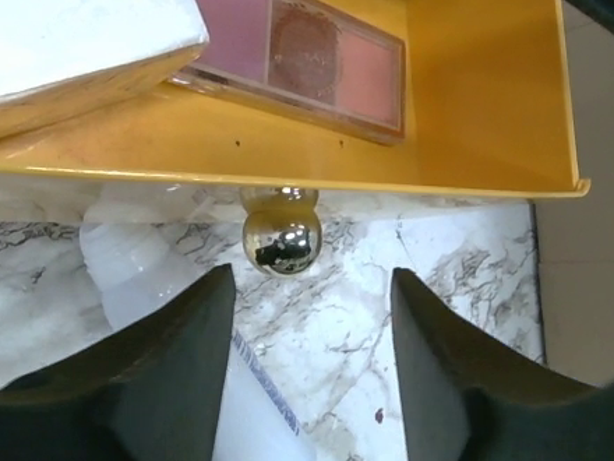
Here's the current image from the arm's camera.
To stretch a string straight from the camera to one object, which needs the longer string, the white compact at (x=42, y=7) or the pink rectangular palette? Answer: The pink rectangular palette.
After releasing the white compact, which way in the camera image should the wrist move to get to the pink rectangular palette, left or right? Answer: Right.
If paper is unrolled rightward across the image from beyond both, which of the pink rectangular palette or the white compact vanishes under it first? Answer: The white compact.
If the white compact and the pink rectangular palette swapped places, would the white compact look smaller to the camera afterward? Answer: Yes.
